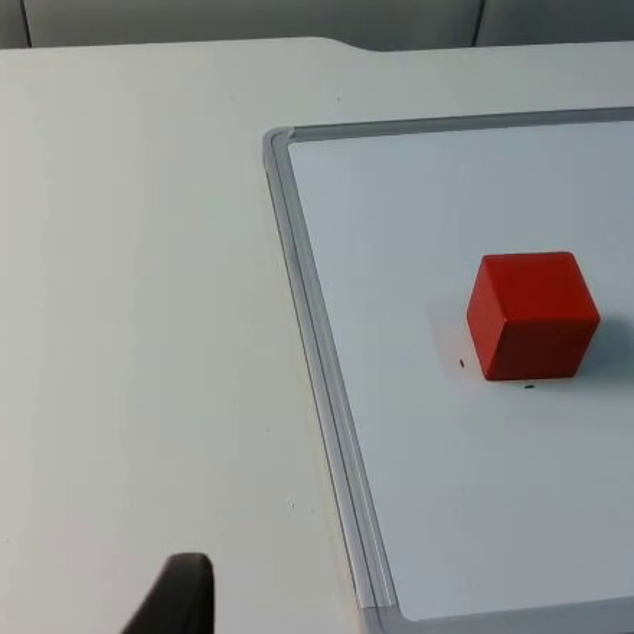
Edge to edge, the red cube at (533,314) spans seven centimetres.
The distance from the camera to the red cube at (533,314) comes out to forty-five centimetres.
